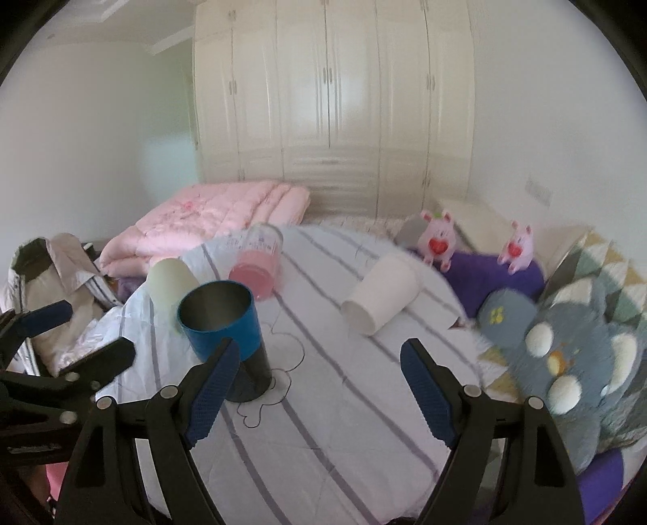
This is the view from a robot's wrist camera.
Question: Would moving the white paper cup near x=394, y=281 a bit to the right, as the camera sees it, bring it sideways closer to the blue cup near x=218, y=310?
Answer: No.

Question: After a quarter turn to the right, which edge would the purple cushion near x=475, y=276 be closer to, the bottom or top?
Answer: Bottom.

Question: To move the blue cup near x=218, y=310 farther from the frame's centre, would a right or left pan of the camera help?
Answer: Right.

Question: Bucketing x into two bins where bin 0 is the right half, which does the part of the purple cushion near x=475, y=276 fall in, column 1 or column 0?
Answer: Column 0.

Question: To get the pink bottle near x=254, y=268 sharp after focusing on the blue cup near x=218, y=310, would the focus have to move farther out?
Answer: Yes.

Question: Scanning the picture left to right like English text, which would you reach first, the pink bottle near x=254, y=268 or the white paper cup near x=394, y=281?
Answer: The pink bottle.

